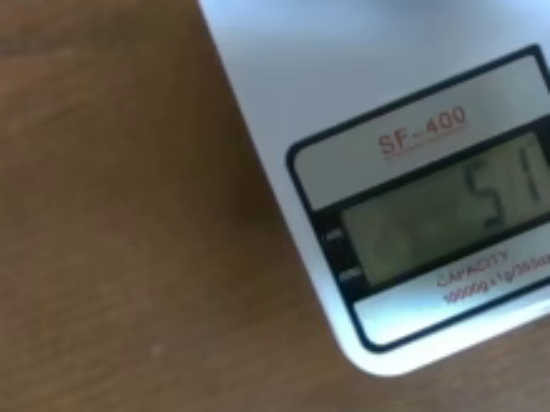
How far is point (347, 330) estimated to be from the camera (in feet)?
0.654

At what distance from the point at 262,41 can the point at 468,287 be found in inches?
3.08

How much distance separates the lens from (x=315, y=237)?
202mm

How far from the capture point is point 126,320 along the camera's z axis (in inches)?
9.09

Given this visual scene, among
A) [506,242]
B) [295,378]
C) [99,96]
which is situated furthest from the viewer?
[99,96]

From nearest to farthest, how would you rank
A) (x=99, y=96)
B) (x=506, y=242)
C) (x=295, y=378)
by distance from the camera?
(x=506, y=242) < (x=295, y=378) < (x=99, y=96)

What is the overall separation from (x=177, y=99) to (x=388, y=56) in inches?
2.54

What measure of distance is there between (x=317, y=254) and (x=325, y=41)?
0.170 feet

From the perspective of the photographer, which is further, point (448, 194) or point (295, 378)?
point (295, 378)

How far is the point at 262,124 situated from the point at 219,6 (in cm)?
3.1

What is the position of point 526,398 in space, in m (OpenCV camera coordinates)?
(0.064, 0.050, 0.201)

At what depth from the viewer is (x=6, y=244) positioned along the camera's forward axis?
0.796ft

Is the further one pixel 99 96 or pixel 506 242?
pixel 99 96

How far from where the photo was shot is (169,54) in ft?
0.782

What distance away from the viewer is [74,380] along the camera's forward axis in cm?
23.2

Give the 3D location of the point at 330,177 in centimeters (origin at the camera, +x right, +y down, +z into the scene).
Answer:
(1.4, -0.7, 20.1)

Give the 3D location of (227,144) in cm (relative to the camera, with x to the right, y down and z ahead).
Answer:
(-1.2, -1.6, 23.1)

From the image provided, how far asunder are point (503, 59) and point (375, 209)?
0.048 metres

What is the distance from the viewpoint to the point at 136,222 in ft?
0.768

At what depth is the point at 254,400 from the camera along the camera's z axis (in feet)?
0.718

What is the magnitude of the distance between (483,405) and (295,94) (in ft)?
0.302

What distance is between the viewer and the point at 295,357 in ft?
0.715

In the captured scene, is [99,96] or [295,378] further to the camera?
[99,96]
